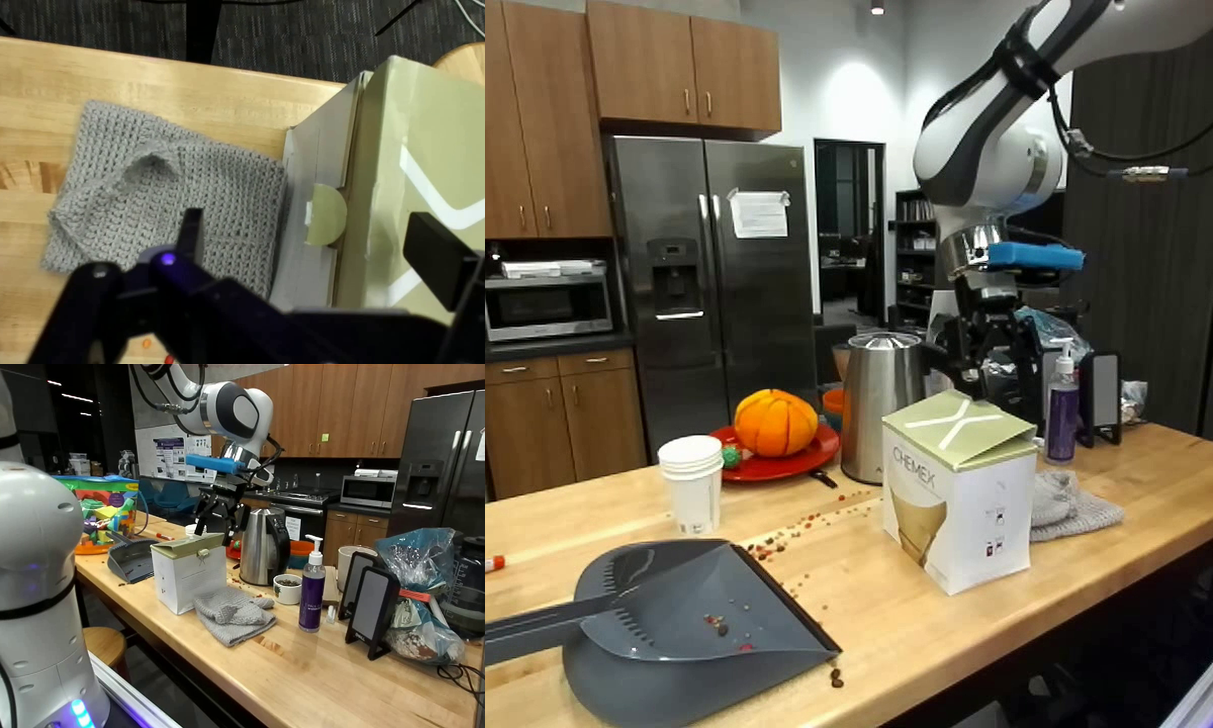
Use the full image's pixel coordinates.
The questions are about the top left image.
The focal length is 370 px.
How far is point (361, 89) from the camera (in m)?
0.194
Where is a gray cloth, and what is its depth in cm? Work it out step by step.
Position in the image: (167, 208)
Opposite edges: (61, 185), (282, 217)
Span in the image = sqrt((282 - 61)^2 + (217 - 185)^2) = 223 px
Actual span: about 18.5 cm
Distance from the camera = focal length * actual span / span in the image = 370 * 18.5 / 223 = 30.7 cm
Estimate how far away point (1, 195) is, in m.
0.315
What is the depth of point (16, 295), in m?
0.313
